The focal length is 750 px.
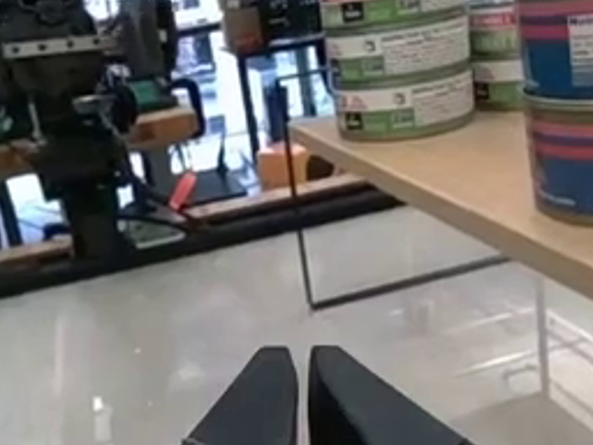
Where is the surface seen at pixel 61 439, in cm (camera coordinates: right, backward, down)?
(-15.1, -46.6, 13.9)

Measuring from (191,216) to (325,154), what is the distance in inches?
13.22

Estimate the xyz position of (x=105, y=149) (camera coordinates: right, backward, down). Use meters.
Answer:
(-0.183, -0.713, -0.069)

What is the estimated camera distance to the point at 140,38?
55.2cm

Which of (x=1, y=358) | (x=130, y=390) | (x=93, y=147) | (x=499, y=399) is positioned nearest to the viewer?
(x=499, y=399)

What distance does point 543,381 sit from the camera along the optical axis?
45.6cm

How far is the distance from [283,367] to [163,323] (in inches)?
21.32

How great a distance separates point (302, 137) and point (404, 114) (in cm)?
9.3

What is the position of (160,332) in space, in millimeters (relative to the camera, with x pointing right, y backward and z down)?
(-111, -602, 89)

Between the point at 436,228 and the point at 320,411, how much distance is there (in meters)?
0.66

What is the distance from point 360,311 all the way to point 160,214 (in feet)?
0.96

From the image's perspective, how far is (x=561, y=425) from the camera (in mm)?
411

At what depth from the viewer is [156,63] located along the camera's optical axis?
0.57 meters

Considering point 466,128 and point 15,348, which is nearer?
point 466,128

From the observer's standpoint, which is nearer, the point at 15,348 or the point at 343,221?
the point at 15,348

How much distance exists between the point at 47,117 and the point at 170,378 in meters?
0.29

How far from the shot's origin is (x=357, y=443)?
7.7cm

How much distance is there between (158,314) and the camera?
0.64 m

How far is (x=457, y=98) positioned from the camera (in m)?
0.46

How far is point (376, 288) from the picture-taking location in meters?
0.62

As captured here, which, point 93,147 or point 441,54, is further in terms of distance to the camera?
point 93,147

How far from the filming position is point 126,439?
456 millimetres

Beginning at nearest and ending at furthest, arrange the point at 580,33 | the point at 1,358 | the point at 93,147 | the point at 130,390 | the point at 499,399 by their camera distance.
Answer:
the point at 580,33 → the point at 499,399 → the point at 130,390 → the point at 1,358 → the point at 93,147
